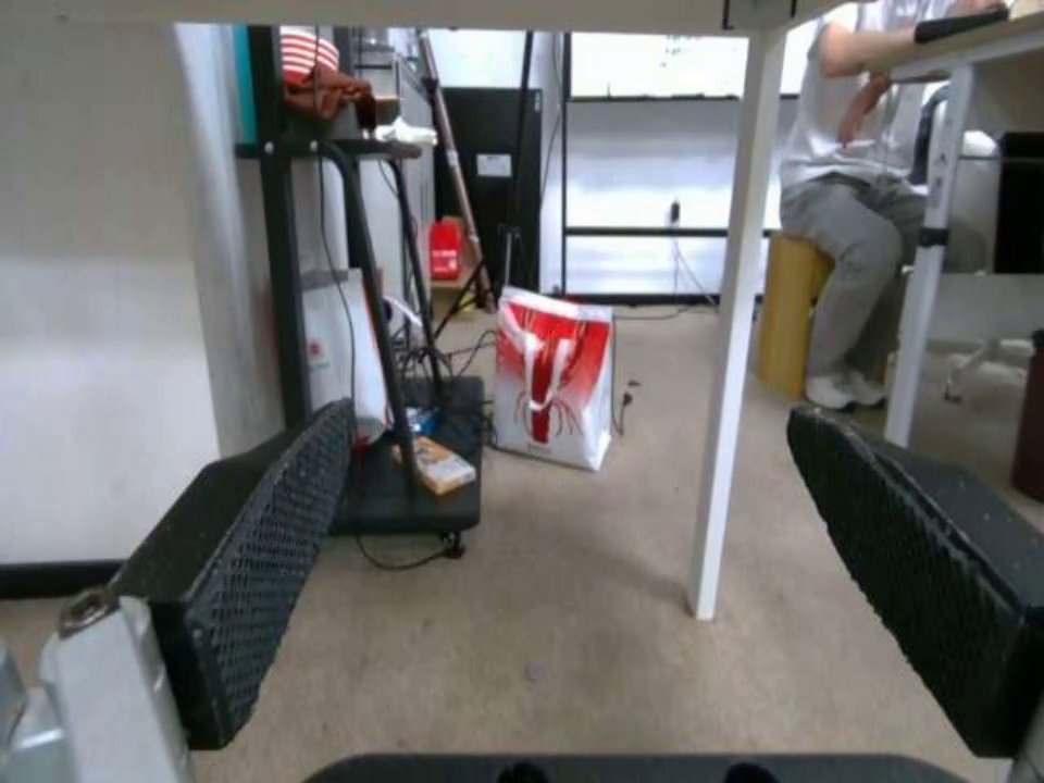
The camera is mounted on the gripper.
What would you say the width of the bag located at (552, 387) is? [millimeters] 293 mm
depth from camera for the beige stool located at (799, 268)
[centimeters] 174.3 cm
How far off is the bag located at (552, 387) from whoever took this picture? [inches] 51.1 in
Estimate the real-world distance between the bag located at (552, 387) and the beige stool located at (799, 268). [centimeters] 99.6 cm
